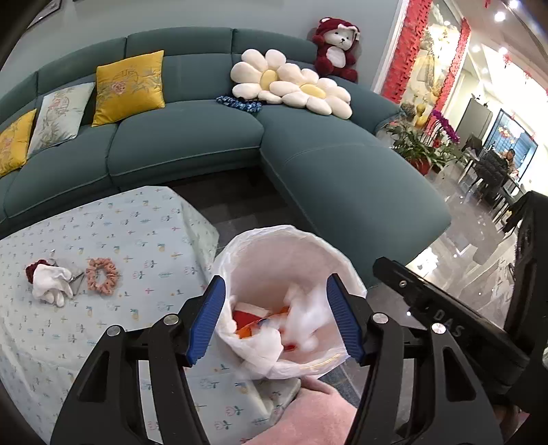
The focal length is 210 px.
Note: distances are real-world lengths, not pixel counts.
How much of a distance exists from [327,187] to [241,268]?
395mm

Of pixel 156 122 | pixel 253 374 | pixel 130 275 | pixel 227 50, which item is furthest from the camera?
pixel 227 50

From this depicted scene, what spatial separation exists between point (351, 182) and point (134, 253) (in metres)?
0.637

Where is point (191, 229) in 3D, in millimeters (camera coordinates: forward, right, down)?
(486, -203, 16)

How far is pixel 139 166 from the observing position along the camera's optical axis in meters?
0.680

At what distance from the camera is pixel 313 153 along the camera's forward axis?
2.458 ft

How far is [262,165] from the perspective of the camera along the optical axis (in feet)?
3.100

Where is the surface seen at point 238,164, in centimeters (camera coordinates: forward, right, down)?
(94.7, -17.0, -26.8)

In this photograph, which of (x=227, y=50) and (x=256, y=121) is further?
(x=227, y=50)

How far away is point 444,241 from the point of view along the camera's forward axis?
139.2cm

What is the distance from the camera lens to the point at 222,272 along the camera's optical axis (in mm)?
298

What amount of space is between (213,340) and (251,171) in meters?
1.064

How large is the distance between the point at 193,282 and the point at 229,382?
168 mm

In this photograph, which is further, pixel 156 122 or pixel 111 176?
pixel 156 122

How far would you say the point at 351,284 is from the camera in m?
0.350

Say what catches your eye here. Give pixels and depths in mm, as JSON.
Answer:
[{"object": "light floral cloth", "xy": [137, 236], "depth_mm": 349}, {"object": "pink scrunchie", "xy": [102, 276], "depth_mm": 276}, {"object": "white plastic liner", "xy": [287, 239], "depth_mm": 399}, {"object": "teal corner sofa", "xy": [308, 164], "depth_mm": 710}]

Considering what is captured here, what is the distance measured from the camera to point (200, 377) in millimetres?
218

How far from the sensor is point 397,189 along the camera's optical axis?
69.7 cm
